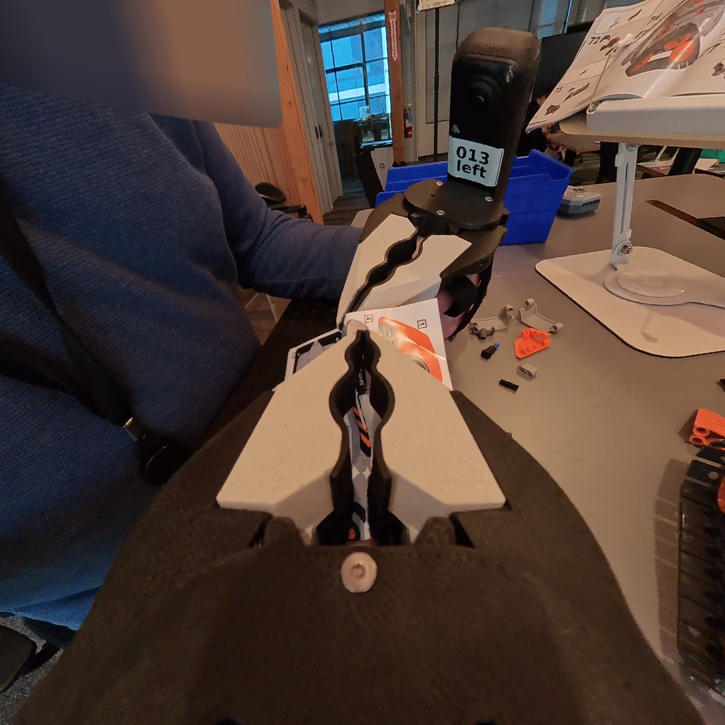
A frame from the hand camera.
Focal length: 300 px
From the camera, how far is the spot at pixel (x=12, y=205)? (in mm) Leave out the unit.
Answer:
153
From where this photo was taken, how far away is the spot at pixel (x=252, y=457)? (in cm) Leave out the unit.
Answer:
7.3
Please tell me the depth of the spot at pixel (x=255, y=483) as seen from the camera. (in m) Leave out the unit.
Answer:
0.067
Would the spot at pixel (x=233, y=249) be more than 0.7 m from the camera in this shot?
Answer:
No
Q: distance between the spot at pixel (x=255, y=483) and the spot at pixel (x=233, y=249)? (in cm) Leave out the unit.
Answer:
38.4
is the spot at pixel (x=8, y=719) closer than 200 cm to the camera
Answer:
Yes
